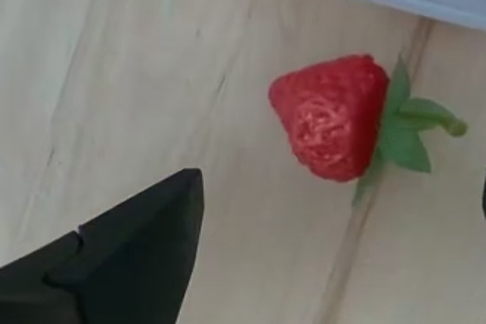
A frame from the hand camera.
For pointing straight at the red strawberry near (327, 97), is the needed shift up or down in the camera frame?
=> up
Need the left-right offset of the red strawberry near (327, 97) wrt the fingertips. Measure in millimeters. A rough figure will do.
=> 5 millimeters left
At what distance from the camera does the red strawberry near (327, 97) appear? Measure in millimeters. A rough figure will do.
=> 114 millimeters
